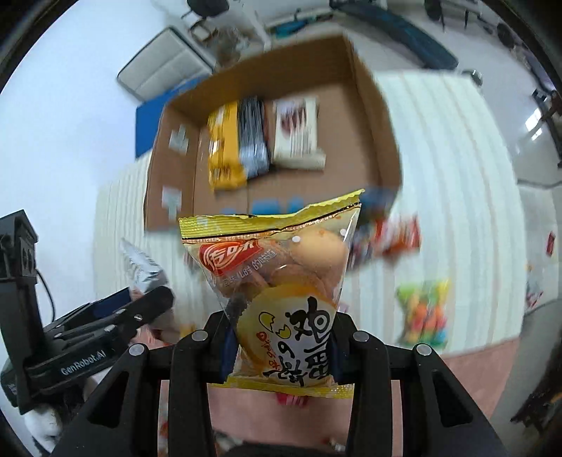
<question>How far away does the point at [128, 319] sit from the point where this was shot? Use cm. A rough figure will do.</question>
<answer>14 centimeters</answer>
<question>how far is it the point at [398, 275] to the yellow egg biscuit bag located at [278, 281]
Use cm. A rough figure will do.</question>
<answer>32 centimeters</answer>
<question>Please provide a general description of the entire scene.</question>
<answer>A black gripper holds a yellow-trimmed snack bag with a cartoon face above a table with a pale, striped covering. An open cardboard box containing further packages stands on the table, and other colourful packets lie nearby. A second black device, marked with the word "DAMIAO", is visible at the left.</answer>
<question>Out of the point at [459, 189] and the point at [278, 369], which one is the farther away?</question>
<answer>The point at [459, 189]</answer>
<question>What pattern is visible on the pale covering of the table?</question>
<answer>The pale covering has a pattern of stripes.</answer>
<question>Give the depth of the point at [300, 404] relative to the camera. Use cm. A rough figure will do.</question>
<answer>29 centimeters</answer>
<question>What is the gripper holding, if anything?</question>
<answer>A yellow-trimmed snack bag</answer>
